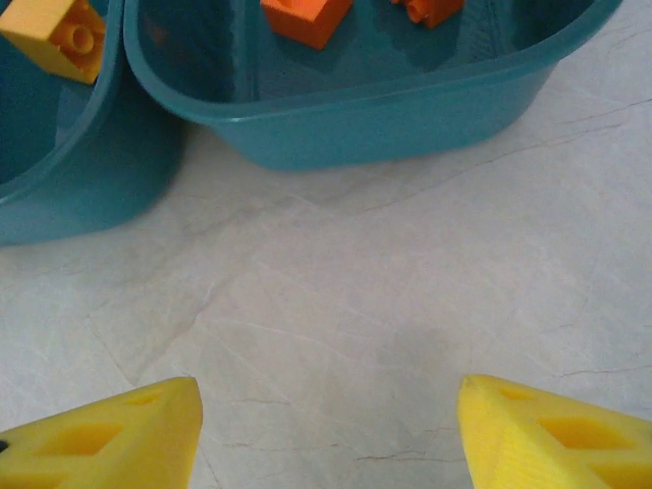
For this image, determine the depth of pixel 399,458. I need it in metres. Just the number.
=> 0.146
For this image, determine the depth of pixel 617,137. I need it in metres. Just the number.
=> 0.160
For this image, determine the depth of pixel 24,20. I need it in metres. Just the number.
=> 0.199
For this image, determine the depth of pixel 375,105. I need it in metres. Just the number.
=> 0.117
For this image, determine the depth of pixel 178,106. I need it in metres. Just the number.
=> 0.126
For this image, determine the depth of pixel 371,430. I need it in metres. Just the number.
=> 0.150
